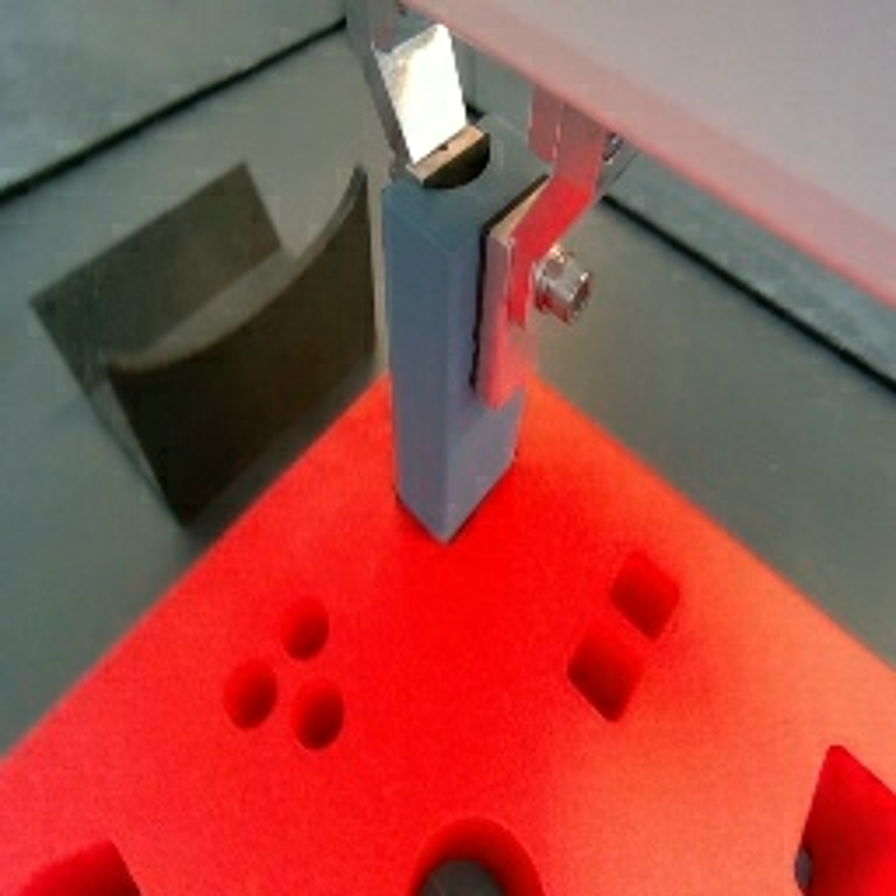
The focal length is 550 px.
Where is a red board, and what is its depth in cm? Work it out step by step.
Pixel: (488, 694)
Endpoints: (127, 640), (848, 640)
Apparent size = 848 − 127 = 721 px
Actual size ≈ 22.1 cm
Distance from the camera = focal length × actual size ÷ apparent size = 550 × 22.1 ÷ 721 = 16.9 cm
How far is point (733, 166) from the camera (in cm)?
6.2
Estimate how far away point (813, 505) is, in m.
0.252
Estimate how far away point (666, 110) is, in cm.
6.5
